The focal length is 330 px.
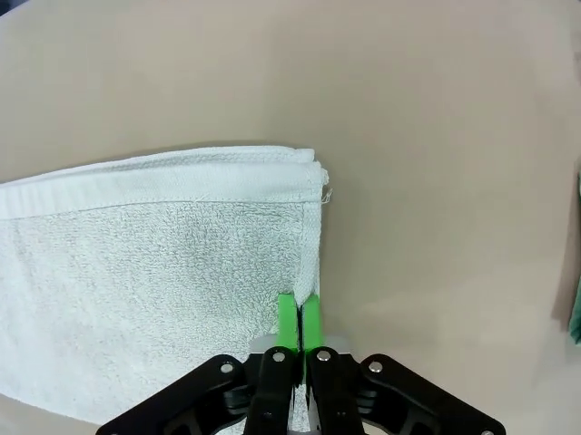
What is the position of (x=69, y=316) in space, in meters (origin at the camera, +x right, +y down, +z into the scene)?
(-0.132, 0.054, 0.158)

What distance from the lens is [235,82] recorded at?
0.13 m

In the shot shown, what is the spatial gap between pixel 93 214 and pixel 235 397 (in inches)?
4.38

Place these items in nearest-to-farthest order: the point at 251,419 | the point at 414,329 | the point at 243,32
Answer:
1. the point at 251,419
2. the point at 243,32
3. the point at 414,329

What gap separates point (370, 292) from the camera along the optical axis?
157mm

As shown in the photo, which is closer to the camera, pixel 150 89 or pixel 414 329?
pixel 150 89

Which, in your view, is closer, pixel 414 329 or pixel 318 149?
pixel 318 149

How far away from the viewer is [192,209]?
0.13 meters

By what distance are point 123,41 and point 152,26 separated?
1.6cm

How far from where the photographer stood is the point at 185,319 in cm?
14.6

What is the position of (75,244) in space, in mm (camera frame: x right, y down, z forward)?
(-114, 10, 146)

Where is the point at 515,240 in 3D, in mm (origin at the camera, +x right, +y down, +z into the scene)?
(121, 8, 149)

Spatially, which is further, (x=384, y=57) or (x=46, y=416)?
(x=46, y=416)

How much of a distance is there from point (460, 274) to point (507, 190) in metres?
0.05

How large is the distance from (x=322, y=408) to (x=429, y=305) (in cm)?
10.6

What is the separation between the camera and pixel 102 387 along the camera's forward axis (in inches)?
6.51

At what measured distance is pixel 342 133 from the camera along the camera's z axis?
13.6 cm

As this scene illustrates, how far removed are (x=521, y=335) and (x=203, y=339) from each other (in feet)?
0.64

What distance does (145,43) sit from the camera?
123 mm

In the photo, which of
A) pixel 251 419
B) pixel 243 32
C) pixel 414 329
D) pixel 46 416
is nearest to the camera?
pixel 251 419

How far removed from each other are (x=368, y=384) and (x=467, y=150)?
0.369 ft

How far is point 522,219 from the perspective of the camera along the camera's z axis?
14.6 cm

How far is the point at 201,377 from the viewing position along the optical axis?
89 mm
